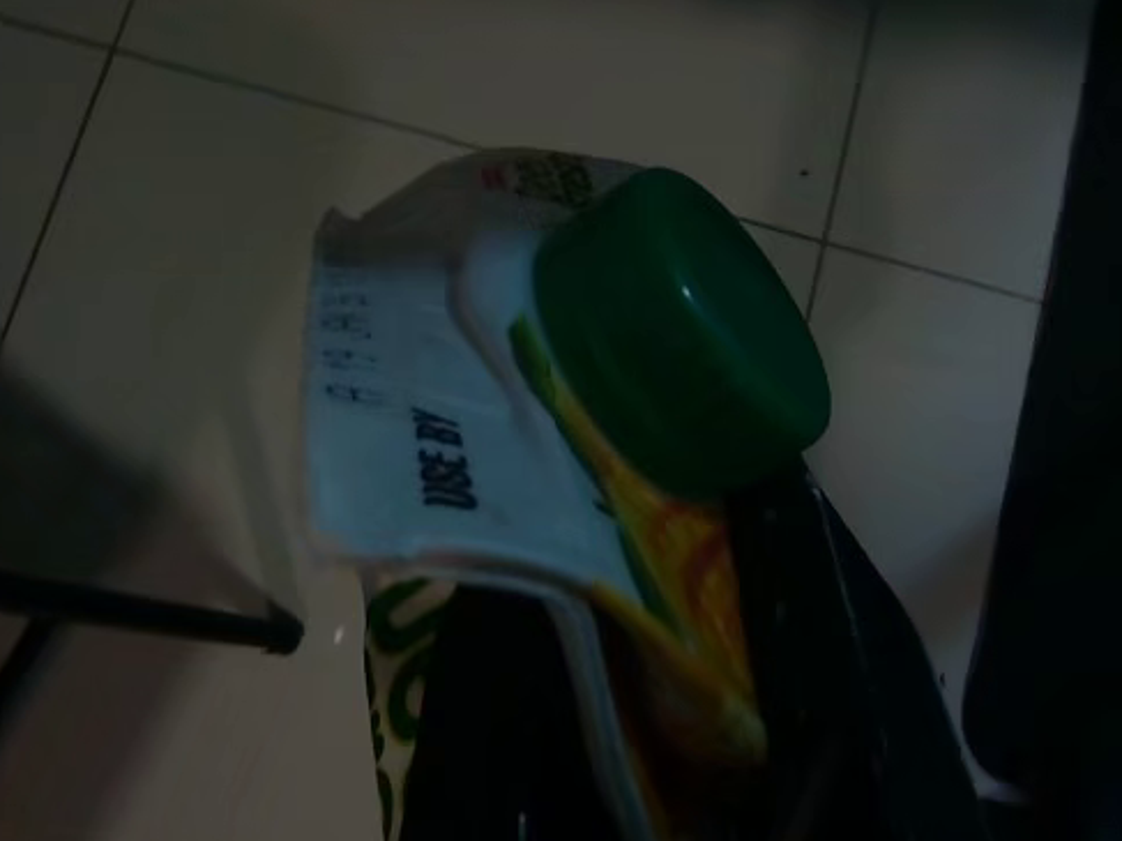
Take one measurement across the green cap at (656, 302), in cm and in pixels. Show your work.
Actual size ≈ 2.5 cm
Edges: (592, 203), (769, 476)
Apparent size = √((769 - 592)² + (476 - 203)²) = 325 px
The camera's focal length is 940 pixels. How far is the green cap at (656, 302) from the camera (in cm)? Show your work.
Depth = focal length · actual size / apparent size = 940 · 2.5 / 325 = 7.2 cm
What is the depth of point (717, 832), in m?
0.07
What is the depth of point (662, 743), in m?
0.06
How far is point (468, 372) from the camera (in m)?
0.07
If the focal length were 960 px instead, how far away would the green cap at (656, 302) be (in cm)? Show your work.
Depth = focal length · actual size / apparent size = 960 · 2.5 / 325 = 7.4 cm
